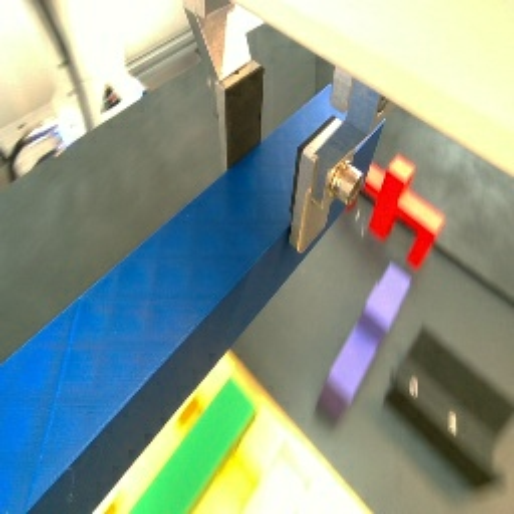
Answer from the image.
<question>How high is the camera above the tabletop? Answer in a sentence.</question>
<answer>The camera is 39.7 centimeters above the tabletop.</answer>
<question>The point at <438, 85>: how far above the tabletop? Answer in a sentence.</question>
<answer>Relative to the tabletop, the height of the point at <438, 85> is 36.6 centimeters.</answer>
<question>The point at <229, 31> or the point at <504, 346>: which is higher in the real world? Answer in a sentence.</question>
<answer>Of the point at <229, 31> and the point at <504, 346>, the point at <229, 31> is higher.</answer>
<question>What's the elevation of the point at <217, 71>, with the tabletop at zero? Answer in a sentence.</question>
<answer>Relative to the tabletop, the height of the point at <217, 71> is 32.5 centimeters.</answer>
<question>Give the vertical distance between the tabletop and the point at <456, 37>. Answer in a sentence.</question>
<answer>The point at <456, 37> is 37.1 centimeters above the tabletop.</answer>
